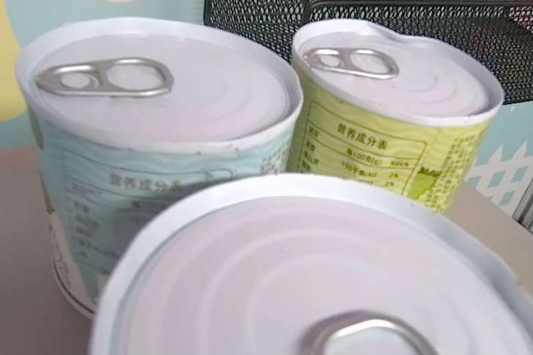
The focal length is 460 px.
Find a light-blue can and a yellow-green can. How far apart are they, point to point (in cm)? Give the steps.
Light-blue can: at (163, 103), depth ≈ 11.7 cm
Yellow-green can: at (399, 97), depth ≈ 14.7 cm
Offset across the image ≈ 6.8 cm
Depth offset = 14.7 - 11.7 = 3.0 cm
Distance = √(offset across the image² + depth offset²) = √(6.8² + 3.0²) = 7.4 cm
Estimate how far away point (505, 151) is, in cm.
75.2
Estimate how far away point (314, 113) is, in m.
0.148
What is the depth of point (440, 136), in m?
0.139
